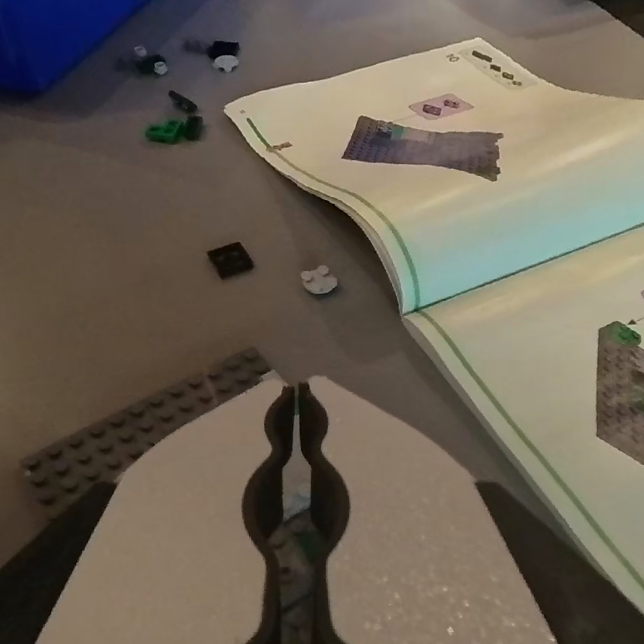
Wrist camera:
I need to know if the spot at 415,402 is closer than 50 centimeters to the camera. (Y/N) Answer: Y
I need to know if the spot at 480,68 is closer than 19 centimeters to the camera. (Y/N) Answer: N
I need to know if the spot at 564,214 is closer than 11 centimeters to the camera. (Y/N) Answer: N
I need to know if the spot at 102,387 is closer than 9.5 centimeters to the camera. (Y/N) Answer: N
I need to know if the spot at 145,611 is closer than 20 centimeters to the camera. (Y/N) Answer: Y
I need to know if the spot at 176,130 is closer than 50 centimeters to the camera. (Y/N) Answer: Y
